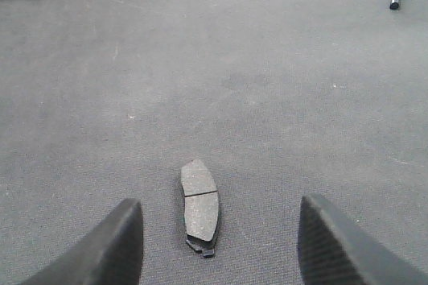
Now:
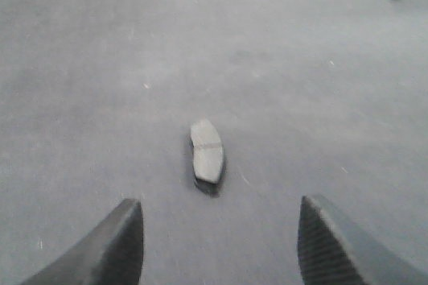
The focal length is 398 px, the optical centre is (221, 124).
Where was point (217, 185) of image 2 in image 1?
[212, 243]
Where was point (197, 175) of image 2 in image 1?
[189, 232]
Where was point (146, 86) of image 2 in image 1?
[131, 117]
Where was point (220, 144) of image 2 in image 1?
[214, 190]
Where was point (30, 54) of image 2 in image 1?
[2, 80]
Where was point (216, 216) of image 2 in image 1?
[212, 283]
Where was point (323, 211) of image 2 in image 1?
on the gripper
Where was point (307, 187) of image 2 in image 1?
hidden
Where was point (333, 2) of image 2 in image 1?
[332, 15]
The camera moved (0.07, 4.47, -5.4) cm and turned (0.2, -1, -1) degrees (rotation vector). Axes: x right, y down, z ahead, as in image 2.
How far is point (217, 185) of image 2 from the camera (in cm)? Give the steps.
Same point in image 1: (212, 243)
Lens distortion: small
With the camera's turn undone = (212, 243) rotated by (-0.2, 1, 1) degrees = (217, 244)
Disparity in y = 244 - 185 = 59 px
Pixels from centre = 244 - 124 = 120 px
Depth = (focal length × move down - pixels from centre × move ahead) / disparity = (398 × 4.47 - 120 × (-5.4)) / 59 = (1779.06 - (-648)) / 59 = 2427.06 / 59 = 41.1 cm
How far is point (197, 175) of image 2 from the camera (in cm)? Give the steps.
Same point in image 1: (189, 232)
Lens distortion: small
With the camera's turn undone = (189, 232) rotated by (-0.2, 1, 1) degrees = (194, 233)
Disparity in y = 233 - 175 = 58 px
Pixels from centre = 233 - 124 = 109 px
Depth = (focal length × move down - pixels from centre × move ahead) / disparity = (398 × 4.47 - 109 × (-5.4)) / 58 = (1779.06 - (-588.6)) / 58 = 2367.66 / 58 = 40.8 cm
